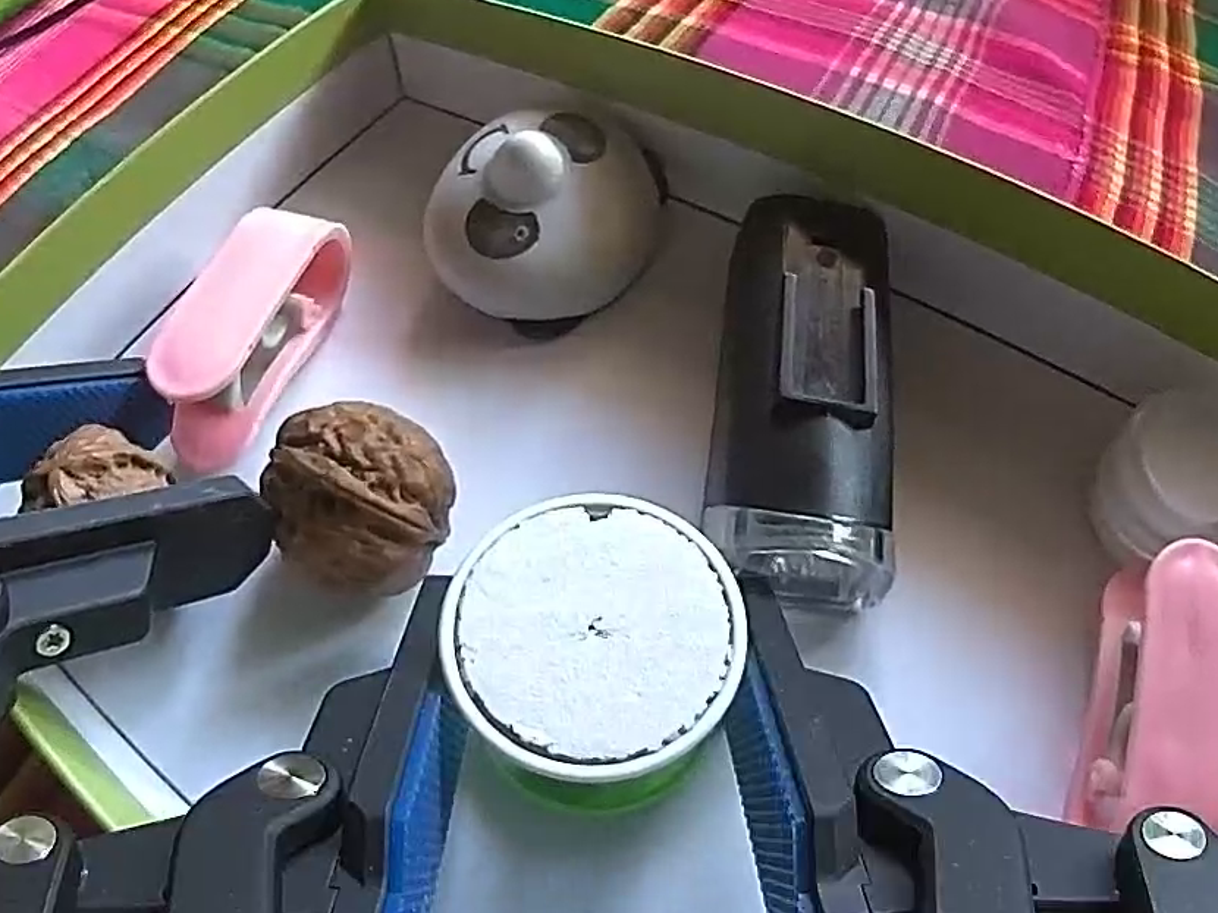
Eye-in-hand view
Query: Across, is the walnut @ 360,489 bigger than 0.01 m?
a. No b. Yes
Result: b
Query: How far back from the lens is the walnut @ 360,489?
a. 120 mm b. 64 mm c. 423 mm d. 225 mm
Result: a
